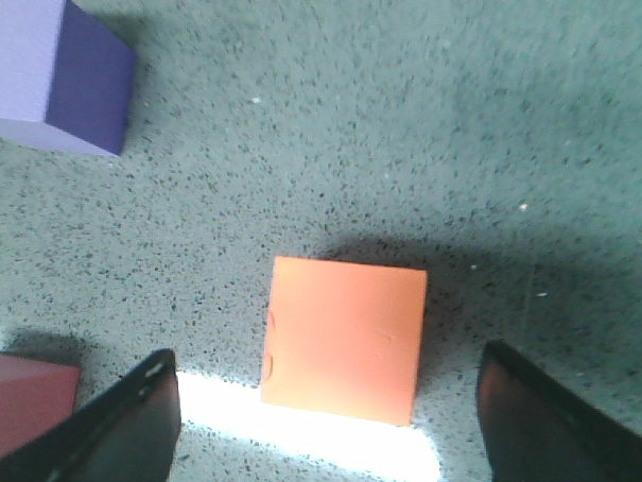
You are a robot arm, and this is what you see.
Scanning sideways across the image, starting from which edge, left or right, would the purple cube at [61, 68] turn up later?
Right.
Turn the photo upside down with a half-turn. Is the purple cube at [61, 68] then to the left or right of the orange cube at [344, 321]?
Right.
If the photo were a map with north at the top, would the orange cube at [344, 321] be south of the purple cube at [61, 68]?
Yes.
